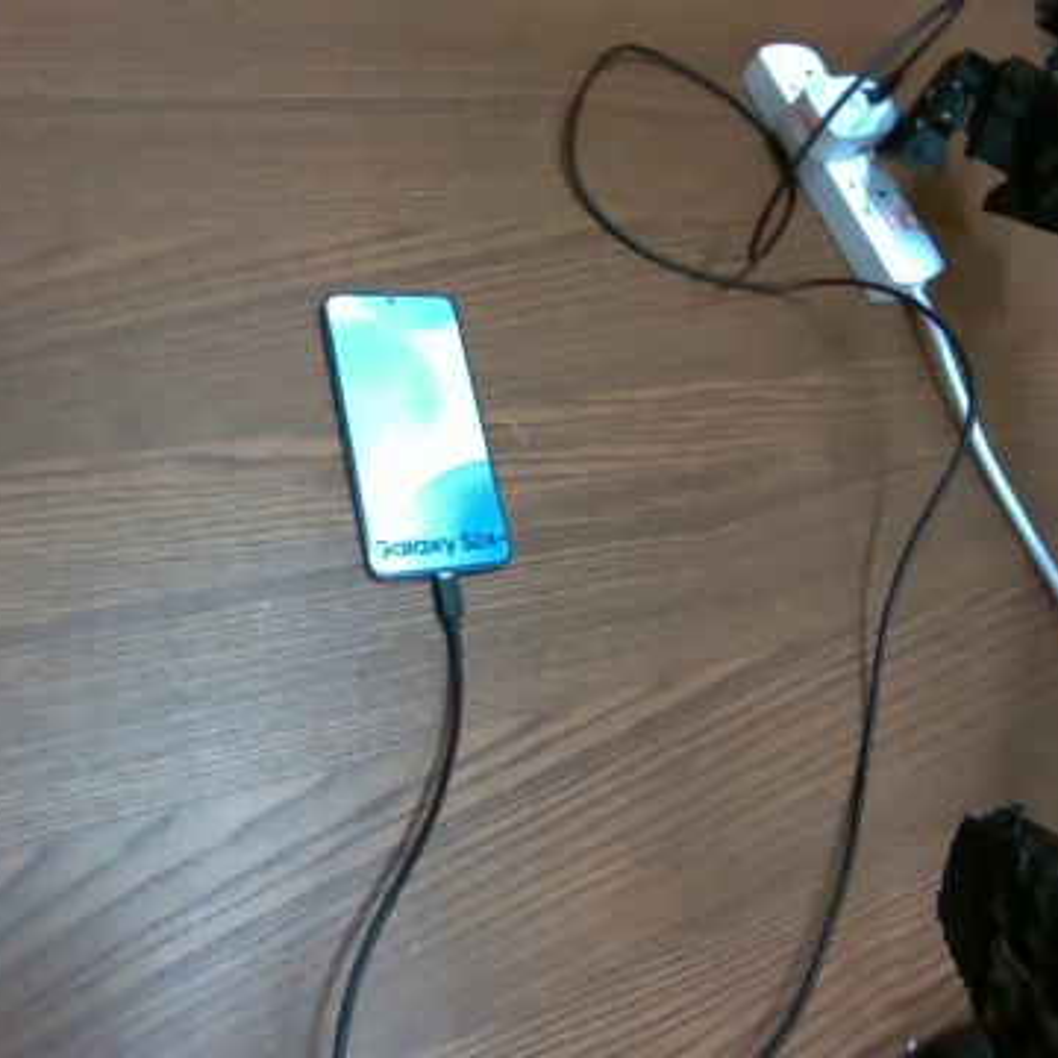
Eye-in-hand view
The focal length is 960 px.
The true width of the phone located at (430, 509) is seven centimetres.
In this image, the depth of the phone located at (430, 509) is roughly forty-eight centimetres.
